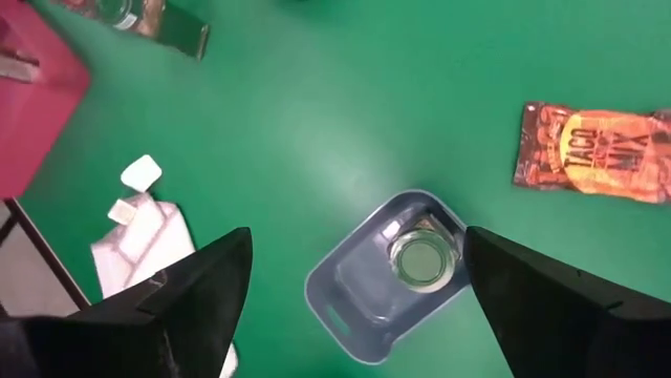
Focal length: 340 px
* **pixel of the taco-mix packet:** column 596, row 150
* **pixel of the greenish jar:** column 421, row 260
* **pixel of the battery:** Battery not found.
